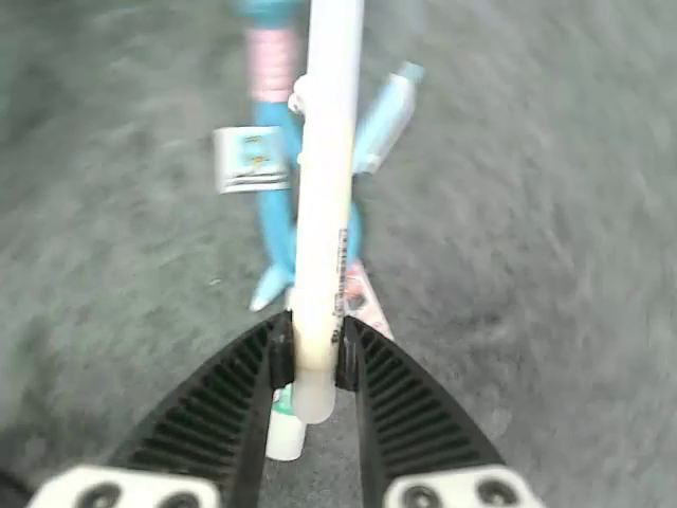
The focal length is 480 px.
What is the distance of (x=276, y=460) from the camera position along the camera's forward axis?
238 millimetres

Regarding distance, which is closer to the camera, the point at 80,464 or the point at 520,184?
the point at 80,464

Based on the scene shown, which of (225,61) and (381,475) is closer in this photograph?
(381,475)

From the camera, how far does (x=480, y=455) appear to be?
8.4cm

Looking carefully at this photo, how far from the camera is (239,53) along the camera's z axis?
227mm

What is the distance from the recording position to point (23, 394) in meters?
0.217

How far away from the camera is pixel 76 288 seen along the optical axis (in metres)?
0.219

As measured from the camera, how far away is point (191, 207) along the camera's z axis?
0.743 feet

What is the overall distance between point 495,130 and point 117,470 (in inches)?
9.25

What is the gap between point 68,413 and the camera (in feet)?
0.724

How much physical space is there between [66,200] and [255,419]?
0.173 metres

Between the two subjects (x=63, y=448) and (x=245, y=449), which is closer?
(x=245, y=449)

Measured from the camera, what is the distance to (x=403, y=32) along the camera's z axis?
0.241 m

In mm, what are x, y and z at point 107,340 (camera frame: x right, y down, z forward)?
(-112, 40, 222)

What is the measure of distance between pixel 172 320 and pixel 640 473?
0.278 metres

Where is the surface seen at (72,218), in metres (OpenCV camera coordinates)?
(-0.126, -0.016, 0.218)

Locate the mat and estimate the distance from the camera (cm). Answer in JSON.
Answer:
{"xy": [529, 265], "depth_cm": 26.1}

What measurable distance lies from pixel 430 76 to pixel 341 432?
0.188 m

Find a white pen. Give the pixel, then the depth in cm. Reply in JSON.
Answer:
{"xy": [326, 159], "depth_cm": 12.4}
